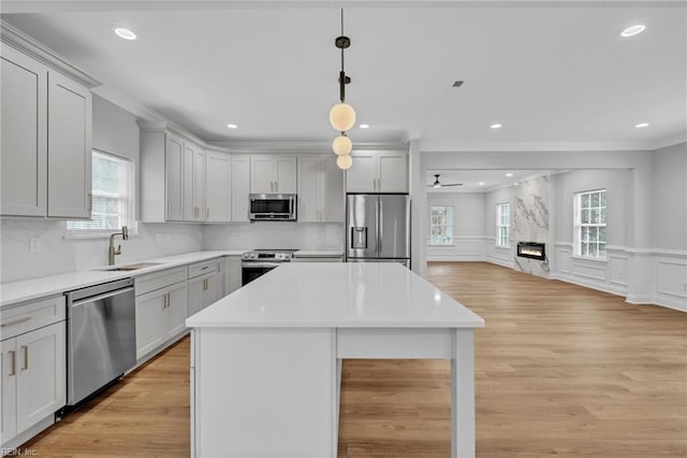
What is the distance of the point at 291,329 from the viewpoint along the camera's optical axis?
1.42 meters

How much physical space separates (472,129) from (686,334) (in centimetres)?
354

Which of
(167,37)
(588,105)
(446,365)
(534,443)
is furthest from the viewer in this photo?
(588,105)

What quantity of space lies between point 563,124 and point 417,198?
218 centimetres

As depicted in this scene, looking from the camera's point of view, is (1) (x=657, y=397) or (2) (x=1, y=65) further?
(1) (x=657, y=397)

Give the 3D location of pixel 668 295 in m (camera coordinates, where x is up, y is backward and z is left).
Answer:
(-1.04, -5.45, -5.10)

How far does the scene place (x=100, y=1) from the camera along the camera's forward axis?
1588mm

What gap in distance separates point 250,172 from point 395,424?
4.19 metres

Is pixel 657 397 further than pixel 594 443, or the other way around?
pixel 657 397

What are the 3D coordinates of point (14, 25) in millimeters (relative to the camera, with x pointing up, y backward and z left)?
(1411, -2408, 2283)

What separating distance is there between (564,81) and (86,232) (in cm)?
471

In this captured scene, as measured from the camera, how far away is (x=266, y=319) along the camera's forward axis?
4.61 ft

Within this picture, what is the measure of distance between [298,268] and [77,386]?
5.69ft

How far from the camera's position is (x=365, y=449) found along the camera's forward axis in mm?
1955

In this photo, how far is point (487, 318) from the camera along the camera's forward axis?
4.82 m

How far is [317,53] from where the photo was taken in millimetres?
2738

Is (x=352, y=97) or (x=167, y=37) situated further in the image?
(x=352, y=97)

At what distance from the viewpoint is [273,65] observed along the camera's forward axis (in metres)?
2.96

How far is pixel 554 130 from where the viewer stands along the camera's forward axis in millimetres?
5051

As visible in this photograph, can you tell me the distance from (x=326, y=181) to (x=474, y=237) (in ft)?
28.8

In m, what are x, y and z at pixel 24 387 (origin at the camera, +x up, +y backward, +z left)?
(-0.90, -1.96, 1.81)

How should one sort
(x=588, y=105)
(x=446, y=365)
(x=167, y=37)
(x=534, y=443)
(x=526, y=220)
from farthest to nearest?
(x=526, y=220) > (x=588, y=105) > (x=446, y=365) > (x=167, y=37) > (x=534, y=443)

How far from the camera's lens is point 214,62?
9.53 ft
